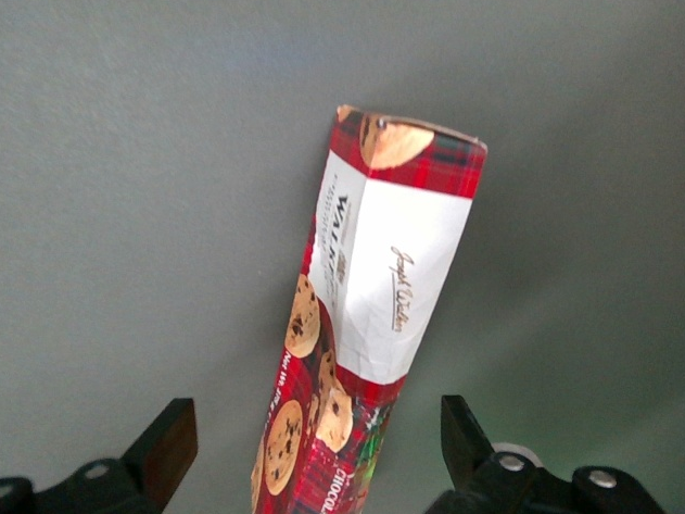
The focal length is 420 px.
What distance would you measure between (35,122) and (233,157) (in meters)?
0.087

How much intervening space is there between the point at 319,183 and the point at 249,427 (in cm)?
16.0

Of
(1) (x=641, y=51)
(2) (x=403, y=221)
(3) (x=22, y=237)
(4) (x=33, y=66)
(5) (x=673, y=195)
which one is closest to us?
(2) (x=403, y=221)

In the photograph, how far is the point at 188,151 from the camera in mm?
205

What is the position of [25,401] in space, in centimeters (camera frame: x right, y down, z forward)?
(-17.6, 8.0, 23.4)

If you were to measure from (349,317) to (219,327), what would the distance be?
11.4 centimetres

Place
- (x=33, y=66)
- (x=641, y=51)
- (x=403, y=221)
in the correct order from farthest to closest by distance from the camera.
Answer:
(x=641, y=51) > (x=33, y=66) > (x=403, y=221)

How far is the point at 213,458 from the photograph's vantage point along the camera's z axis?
0.267 m

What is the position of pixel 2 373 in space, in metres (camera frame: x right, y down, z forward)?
(-0.183, 0.062, 0.226)

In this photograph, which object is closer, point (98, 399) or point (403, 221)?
point (403, 221)

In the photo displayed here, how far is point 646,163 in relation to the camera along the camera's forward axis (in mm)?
249

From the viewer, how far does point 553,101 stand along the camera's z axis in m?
0.227

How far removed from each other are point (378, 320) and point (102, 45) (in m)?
0.169

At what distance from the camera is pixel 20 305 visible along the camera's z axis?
0.216 meters

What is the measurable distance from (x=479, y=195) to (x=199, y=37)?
16.3 cm

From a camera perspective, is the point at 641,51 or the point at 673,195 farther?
the point at 673,195

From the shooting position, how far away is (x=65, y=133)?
194 millimetres

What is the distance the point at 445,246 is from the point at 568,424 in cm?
24.7

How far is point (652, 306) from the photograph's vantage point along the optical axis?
286 mm

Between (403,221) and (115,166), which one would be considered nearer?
(403,221)

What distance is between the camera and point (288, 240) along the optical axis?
22.8 centimetres

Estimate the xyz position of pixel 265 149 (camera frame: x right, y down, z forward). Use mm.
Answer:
(-38, -54, 211)

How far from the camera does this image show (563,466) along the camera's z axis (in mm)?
325
